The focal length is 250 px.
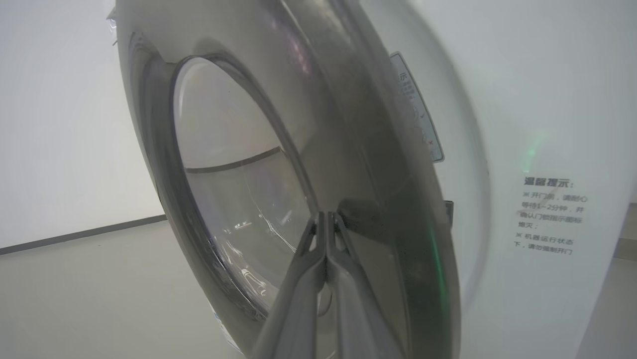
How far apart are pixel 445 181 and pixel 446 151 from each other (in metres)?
0.021

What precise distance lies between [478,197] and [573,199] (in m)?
0.049

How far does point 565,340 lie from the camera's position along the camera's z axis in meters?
0.149

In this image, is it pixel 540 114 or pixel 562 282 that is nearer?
pixel 540 114

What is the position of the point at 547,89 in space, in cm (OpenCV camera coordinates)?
(11.2, -5.3, 11.1)

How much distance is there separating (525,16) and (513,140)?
6.1cm

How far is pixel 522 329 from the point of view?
164 millimetres

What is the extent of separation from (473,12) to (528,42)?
0.103ft

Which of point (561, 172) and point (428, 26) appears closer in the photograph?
point (561, 172)

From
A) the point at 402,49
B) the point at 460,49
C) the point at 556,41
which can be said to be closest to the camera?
the point at 556,41

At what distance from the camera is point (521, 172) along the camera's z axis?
5.40 inches

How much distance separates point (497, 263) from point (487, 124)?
0.095 meters

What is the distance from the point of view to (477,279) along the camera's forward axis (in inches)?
7.17

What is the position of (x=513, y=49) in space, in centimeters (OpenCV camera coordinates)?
(9.7, -7.4, 11.4)

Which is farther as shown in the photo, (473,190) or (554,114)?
(473,190)

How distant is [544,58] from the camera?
107 mm

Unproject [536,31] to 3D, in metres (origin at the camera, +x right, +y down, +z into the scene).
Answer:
(0.102, -0.077, 0.105)

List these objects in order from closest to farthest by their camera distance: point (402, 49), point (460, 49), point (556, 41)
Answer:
point (556, 41) < point (460, 49) < point (402, 49)

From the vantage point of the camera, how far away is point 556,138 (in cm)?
11.6

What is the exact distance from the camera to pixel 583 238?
4.88 inches

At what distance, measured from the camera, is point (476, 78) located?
0.447ft

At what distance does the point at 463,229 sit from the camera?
178mm

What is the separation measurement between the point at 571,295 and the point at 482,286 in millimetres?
51
